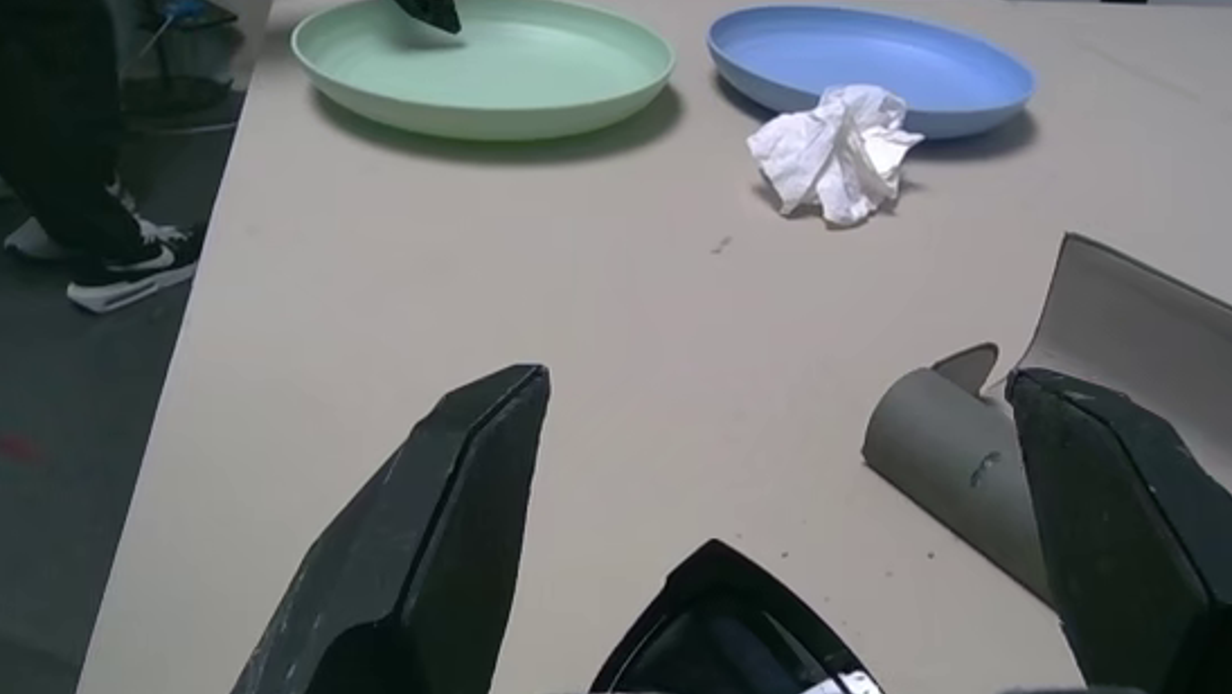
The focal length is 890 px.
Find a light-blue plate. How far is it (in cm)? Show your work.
Position in the image: (780, 52)
Endpoints: (708, 41), (1027, 97)
Apparent size = sqrt((1027 - 708)^2 + (97 - 41)^2) = 324 px
True size ≈ 18.4 cm
Depth = focal length * true size / apparent size = 890 * 18.4 / 324 = 50.5 cm
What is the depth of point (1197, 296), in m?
0.25
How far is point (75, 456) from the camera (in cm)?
116.8
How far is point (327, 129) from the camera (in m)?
0.39
